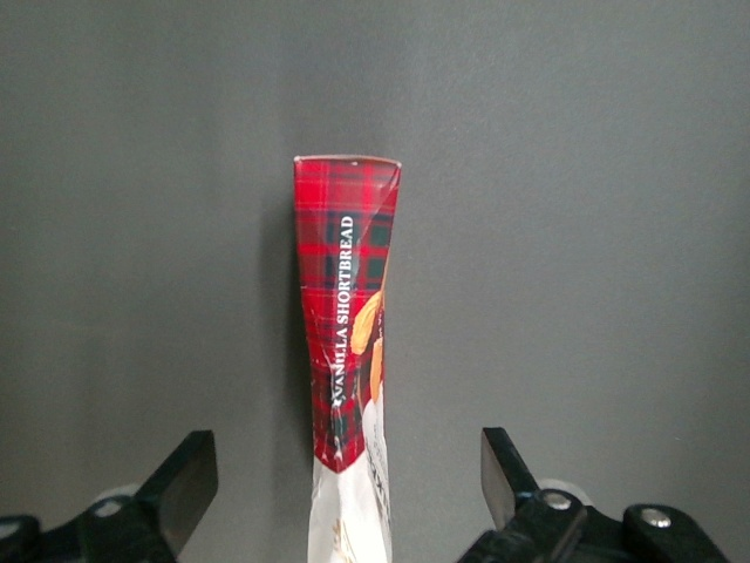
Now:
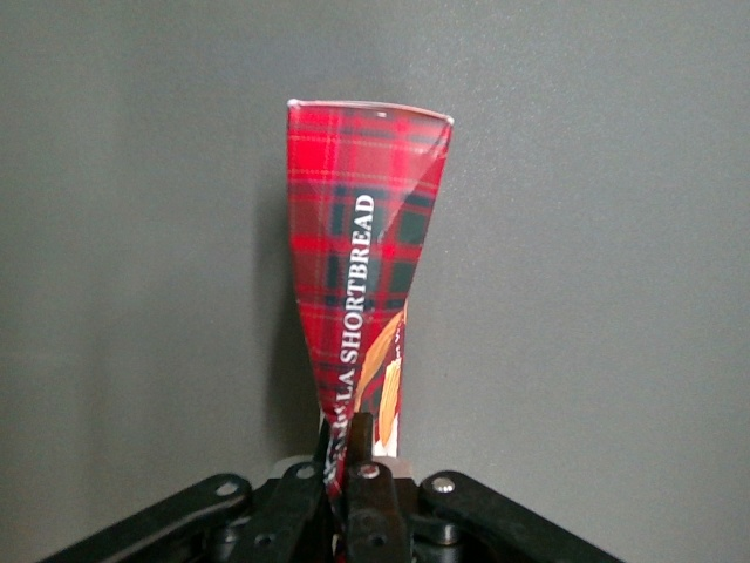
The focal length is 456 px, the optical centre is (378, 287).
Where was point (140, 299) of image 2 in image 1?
[162, 285]
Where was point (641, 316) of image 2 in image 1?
[560, 315]
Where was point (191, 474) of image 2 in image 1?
[197, 427]
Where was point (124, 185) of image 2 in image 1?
[154, 193]
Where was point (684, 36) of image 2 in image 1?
[601, 100]
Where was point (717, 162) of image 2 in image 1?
[623, 198]
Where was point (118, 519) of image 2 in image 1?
[136, 460]
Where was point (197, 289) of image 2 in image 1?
[209, 278]
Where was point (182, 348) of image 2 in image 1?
[194, 325]
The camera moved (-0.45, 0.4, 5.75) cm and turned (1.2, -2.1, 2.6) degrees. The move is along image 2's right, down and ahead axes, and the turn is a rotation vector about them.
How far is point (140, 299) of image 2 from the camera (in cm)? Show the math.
Same point in image 1: (162, 285)
Lens distortion: small
Corrected for the turn = (162, 285) rotated by (-1.2, 2.1, -2.6) degrees = (182, 304)
Shift in x = 182 - 140 = 42 px
Pixels from centre = 182 - 378 = -196 px
Depth = (focal length * move right - pixels from centre * move ahead) / shift = (456 * (-0.45) - (-196) * 5.75) / 42 = (-205.2 - (-1127)) / 42 = 921.8 / 42 = 21.9 cm
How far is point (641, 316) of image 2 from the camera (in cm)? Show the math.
Same point in image 1: (560, 315)
Lens distortion: small
Corrected for the turn = (560, 315) rotated by (-1.2, 2.1, -2.6) degrees = (581, 316)
Shift in x = 581 - 641 = -60 px
Pixels from centre = 581 - 378 = 203 px
Depth = (focal length * move right - pixels from centre * move ahead) / shift = (456 * (-0.45) - 203 * 5.75) / (-60) = (-205.2 - 1167.25) / (-60) = -1372.45 / (-60) = 22.9 cm
